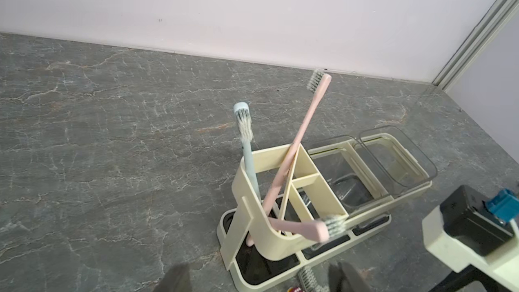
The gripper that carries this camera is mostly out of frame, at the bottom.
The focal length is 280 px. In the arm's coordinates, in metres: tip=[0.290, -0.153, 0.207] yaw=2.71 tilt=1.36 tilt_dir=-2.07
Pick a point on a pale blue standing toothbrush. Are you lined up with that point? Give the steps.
Pale blue standing toothbrush: pixel (248, 155)
Where the gripper would land if it went straight down: below the picture
Error right in the picture ≈ 0.011 m
Error up in the picture ≈ 0.108 m
Picture right, in the arm's axes = (cos(yaw), sin(yaw)) = (cos(2.71), sin(2.71)) = (-0.908, 0.418)
Picture up, in the arm's axes = (-sin(yaw), cos(yaw)) = (-0.418, -0.908)
Move = error right × picture right + error up × picture up = 0.011 × (-0.908, 0.418) + 0.108 × (-0.418, -0.908) = (-0.055, -0.093) m
Target = tip + move = (0.290, -0.153) + (-0.055, -0.093) = (0.235, -0.246) m
Distance to move = √((-0.055)² + (-0.093)²) = 0.108 m
Lined up (within 0.02 m)? 0.108 ≥ 0.02, so no
